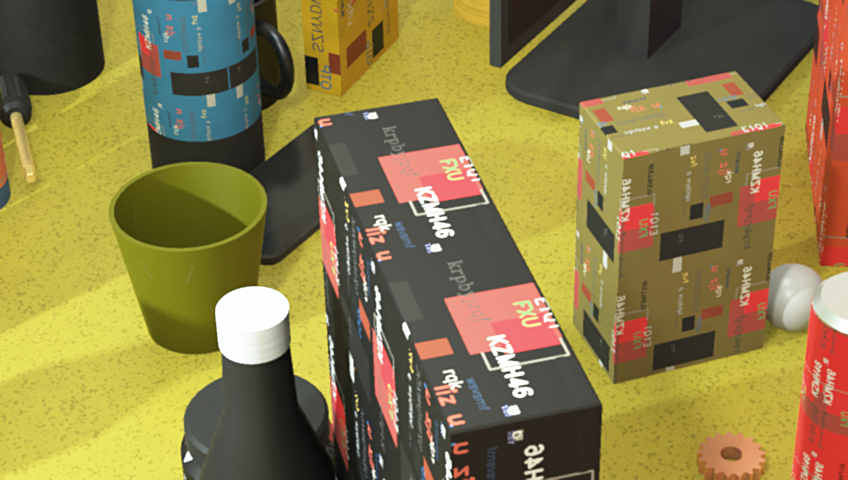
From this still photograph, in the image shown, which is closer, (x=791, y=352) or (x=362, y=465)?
(x=362, y=465)

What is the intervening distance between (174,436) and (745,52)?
53.9 centimetres

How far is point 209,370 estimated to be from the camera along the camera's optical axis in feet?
3.778

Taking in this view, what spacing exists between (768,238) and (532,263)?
175mm

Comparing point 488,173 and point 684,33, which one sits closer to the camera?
point 488,173

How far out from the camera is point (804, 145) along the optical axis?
1.333 metres

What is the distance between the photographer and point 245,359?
32.08 inches

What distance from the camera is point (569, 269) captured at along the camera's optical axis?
122.5 cm

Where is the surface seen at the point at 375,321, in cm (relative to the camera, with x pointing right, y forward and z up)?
(-1.8, 75.4, -3.1)

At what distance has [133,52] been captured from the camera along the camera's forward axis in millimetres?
1452

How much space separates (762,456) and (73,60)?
1.943ft

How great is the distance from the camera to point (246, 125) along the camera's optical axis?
128.8cm

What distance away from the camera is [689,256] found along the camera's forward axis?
1098 millimetres

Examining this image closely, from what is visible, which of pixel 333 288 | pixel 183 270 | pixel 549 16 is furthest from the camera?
pixel 549 16

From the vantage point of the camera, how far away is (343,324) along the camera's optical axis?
2.723 feet

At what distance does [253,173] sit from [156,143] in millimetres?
66

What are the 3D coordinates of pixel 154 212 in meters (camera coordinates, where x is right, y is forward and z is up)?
(-0.160, 1.179, 0.016)
